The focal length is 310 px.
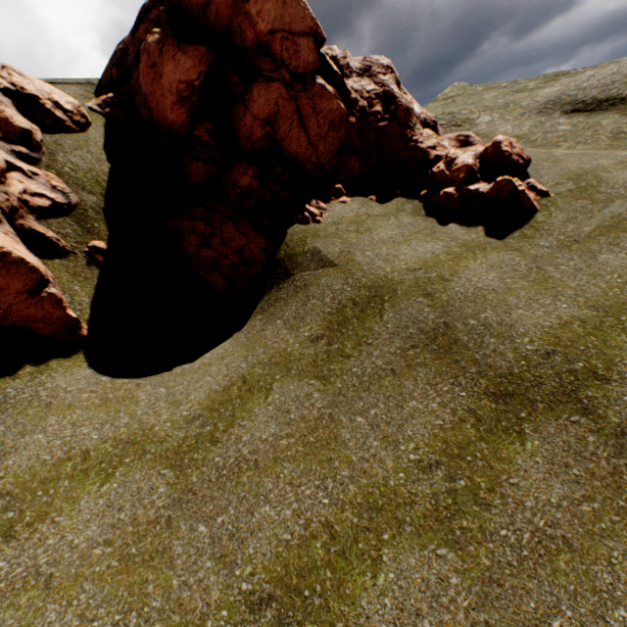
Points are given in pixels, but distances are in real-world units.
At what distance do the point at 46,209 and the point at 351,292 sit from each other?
834 cm

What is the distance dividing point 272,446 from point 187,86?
1081 cm

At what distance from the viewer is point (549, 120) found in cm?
2495

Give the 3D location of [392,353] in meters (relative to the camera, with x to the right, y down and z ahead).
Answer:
(1.61, 0.81, 6.41)

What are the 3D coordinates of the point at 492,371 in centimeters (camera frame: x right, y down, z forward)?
(329, 107, 576)

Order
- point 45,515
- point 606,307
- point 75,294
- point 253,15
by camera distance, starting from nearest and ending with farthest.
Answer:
point 45,515, point 606,307, point 75,294, point 253,15

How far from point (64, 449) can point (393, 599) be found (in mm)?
5926

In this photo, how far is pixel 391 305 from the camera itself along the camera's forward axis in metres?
7.07

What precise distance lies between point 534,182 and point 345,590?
11.1 metres

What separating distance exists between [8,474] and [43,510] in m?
1.11

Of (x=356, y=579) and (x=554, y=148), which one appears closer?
(x=356, y=579)

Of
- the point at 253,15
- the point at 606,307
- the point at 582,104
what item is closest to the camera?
the point at 606,307

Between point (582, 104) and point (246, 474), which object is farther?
point (582, 104)

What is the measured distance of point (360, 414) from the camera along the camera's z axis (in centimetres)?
571

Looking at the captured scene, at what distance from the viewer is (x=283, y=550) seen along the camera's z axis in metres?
4.40

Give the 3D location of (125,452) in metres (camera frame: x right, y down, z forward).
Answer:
(-3.40, 2.51, 5.68)

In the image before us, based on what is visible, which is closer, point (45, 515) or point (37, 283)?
point (45, 515)

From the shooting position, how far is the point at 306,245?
899 cm

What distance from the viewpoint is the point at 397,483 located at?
4.89 metres

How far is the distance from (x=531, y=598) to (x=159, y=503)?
5293 mm

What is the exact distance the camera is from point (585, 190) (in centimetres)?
898

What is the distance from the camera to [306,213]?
9.96m

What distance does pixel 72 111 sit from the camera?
9930 mm
